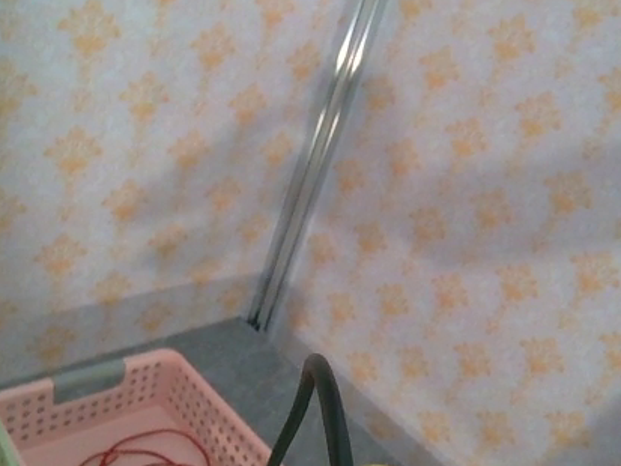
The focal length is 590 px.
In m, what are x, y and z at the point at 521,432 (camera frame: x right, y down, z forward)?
(0.267, 0.253, 0.715)

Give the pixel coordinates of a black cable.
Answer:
[327, 424]

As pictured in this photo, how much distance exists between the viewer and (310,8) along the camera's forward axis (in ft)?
2.439

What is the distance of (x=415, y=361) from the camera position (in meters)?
0.813

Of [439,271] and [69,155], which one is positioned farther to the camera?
[439,271]

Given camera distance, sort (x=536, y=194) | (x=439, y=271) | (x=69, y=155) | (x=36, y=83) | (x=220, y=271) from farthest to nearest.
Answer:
(x=220, y=271), (x=439, y=271), (x=536, y=194), (x=69, y=155), (x=36, y=83)

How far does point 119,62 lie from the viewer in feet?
1.999

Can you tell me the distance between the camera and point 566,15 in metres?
0.633

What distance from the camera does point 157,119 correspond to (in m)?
0.674

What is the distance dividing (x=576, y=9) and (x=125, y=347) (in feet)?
2.269

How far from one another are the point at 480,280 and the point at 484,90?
0.753ft

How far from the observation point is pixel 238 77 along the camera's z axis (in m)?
0.722

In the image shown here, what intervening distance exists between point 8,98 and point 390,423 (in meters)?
0.634

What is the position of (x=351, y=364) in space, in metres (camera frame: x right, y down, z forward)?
(0.063, 0.202, 0.893)

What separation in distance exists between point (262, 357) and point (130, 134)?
38.4 centimetres

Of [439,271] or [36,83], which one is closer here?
[36,83]

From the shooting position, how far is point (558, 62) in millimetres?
643

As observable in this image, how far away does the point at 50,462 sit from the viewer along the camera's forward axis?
61.3 cm
